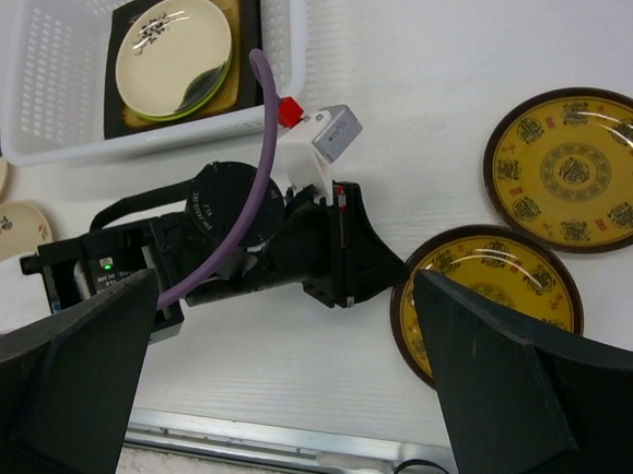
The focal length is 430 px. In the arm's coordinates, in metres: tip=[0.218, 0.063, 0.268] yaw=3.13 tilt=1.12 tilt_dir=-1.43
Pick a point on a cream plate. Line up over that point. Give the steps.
Cream plate: at (175, 56)
Going straight down, the gripper lands at: (378, 308)
Gap right in the picture ≈ -0.208 m
Gap up in the picture ≈ 0.290 m
Picture right, in the arm's axes = (cos(yaw), sin(yaw)) = (cos(3.13), sin(3.13)) = (-1.000, 0.012)
Picture up, in the arm's axes = (-sin(yaw), cos(yaw)) = (-0.012, -1.000)
Move = gap right × picture right + gap up × picture up = -0.208 × (-1.000, 0.012) + 0.290 × (-0.012, -1.000) = (0.205, -0.292) m
Target = tip + move = (0.218, 0.063) + (0.205, -0.292) = (0.423, -0.229) m
Length of the move = √(0.205² + (-0.292)²) = 0.357 m
Lined up before moving (within 0.02 m)? 0.357 ≥ 0.02, so no
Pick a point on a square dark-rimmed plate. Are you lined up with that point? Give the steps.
Square dark-rimmed plate: at (248, 81)
Going straight down, the gripper lands at: (378, 308)
Gap right in the picture ≈ -0.116 m
Gap up in the picture ≈ 0.238 m
Picture right, in the arm's axes = (cos(yaw), sin(yaw)) = (cos(3.13), sin(3.13)) = (-1.000, 0.012)
Picture up, in the arm's axes = (-sin(yaw), cos(yaw)) = (-0.012, -1.000)
Move = gap right × picture right + gap up × picture up = -0.116 × (-1.000, 0.012) + 0.238 × (-0.012, -1.000) = (0.113, -0.239) m
Target = tip + move = (0.218, 0.063) + (0.113, -0.239) = (0.331, -0.176) m
Length of the move = √(0.113² + (-0.239)²) = 0.264 m
Lined up (within 0.02 m)? 0.264 ≥ 0.02, so no
